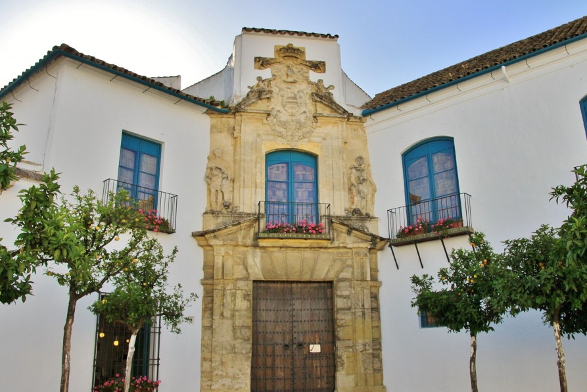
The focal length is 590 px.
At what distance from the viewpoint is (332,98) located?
12503 millimetres

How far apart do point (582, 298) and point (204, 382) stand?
21.7 ft

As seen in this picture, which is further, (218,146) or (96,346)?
(218,146)

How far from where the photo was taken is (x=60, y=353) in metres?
8.64

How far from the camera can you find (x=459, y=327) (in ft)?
26.3

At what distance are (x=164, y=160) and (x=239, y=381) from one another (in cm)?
426

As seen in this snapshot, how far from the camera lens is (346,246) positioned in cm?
1151

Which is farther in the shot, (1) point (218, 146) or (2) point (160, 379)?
(1) point (218, 146)

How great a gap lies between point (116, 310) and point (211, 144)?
5.04m

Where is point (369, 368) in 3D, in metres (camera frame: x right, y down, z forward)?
(1.42, 3.24, 11.00)

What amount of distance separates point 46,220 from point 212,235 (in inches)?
202

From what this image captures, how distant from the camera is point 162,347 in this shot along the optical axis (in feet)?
33.2

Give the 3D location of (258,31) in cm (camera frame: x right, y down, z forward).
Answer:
(-75, -351, 1257)

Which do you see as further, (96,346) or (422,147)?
(422,147)

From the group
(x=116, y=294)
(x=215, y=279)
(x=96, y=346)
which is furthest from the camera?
(x=215, y=279)

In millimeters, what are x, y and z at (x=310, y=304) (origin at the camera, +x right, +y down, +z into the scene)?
(329, 2087, 11279)

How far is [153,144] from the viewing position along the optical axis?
440 inches

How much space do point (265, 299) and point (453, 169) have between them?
437cm

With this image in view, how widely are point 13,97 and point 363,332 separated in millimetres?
7969

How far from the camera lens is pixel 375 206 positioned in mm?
12067

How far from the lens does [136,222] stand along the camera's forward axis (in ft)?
25.3

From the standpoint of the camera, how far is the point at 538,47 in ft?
33.8

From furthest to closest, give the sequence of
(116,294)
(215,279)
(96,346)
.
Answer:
(215,279) > (96,346) > (116,294)
